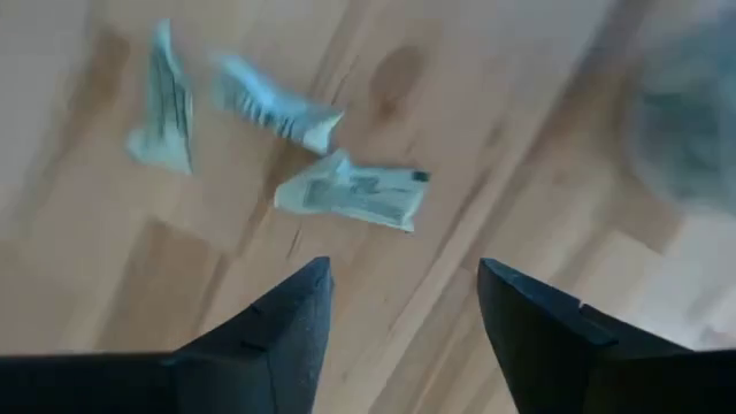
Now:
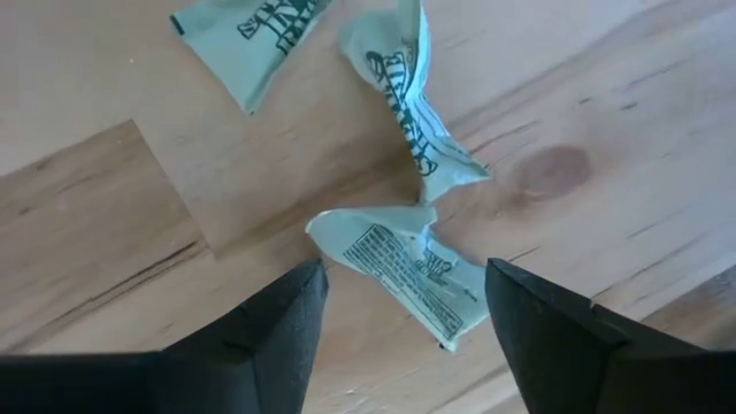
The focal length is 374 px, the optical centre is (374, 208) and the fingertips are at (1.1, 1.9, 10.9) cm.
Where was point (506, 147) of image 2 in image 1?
[353, 81]
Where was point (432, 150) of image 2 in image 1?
[299, 122]
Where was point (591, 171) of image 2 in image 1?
[422, 61]
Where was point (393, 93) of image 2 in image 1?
[250, 112]
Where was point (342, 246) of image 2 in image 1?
[299, 202]
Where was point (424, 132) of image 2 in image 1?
[288, 115]
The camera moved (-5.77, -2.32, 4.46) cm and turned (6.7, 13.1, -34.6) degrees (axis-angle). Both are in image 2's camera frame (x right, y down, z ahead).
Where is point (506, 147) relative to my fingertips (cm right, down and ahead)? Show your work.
Same point in image 1: (353, 81)
Lens distortion: small
Without the rotation = (353, 81) rotated by (-6.7, -13.1, 34.6) degrees = (335, 110)
Disparity in x = 335 - 506 = -171 px
Pixels from centre = 335 - 374 = -39 px
Depth = (focal length * move right - pixels from centre * move ahead) / disparity = (374 * (-5.77) - (-39) * 4.46) / (-171) = (-2157.98 - (-173.94)) / (-171) = -1984.04 / (-171) = 11.6 cm
Right of the camera = (x - centre x) * depth / focal length = (506 - 374) * 11.6 / 374 = 4.1 cm
Down from the camera = (y - centre y) * depth / focal length = (147 - 208) * 11.6 / 374 = -1.9 cm
Offset = (right, down, depth) - fingertips = (4.1, -1.9, 11.6) - (1.1, 1.9, 10.9) = (3.0, -3.8, 0.7) cm
Between the fingers? no
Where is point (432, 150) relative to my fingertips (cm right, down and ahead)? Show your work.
Same point in image 1: (299, 122)
Lens distortion: small
Without the rotation = (299, 122) rotated by (-6.7, -13.1, 34.6) degrees = (266, 108)
Disparity in x = 266 - 432 = -166 px
Pixels from centre = 266 - 374 = -108 px
Depth = (focal length * move right - pixels from centre * move ahead) / disparity = (374 * (-5.77) - (-108) * 4.46) / (-166) = (-2157.98 - (-481.68)) / (-166) = -1676.3 / (-166) = 10.1 cm
Right of the camera = (x - centre x) * depth / focal length = (432 - 374) * 10.1 / 374 = 1.6 cm
Down from the camera = (y - centre y) * depth / focal length = (150 - 208) * 10.1 / 374 = -1.6 cm
Offset = (right, down, depth) - fingertips = (1.6, -1.6, 10.1) - (1.1, 1.9, 10.9) = (0.5, -3.5, -0.8) cm
Between the fingers? no
